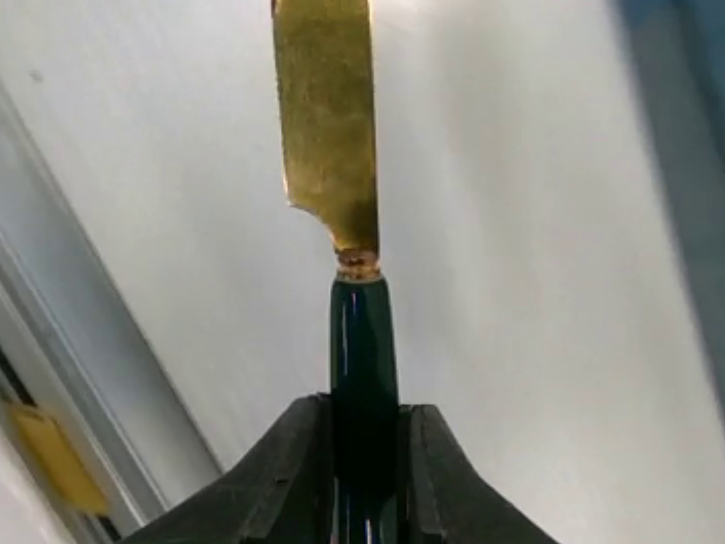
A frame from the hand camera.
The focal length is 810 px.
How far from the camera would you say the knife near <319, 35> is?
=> 129 mm
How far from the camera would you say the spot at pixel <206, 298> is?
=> 221 mm
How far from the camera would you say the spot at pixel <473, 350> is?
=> 225 mm
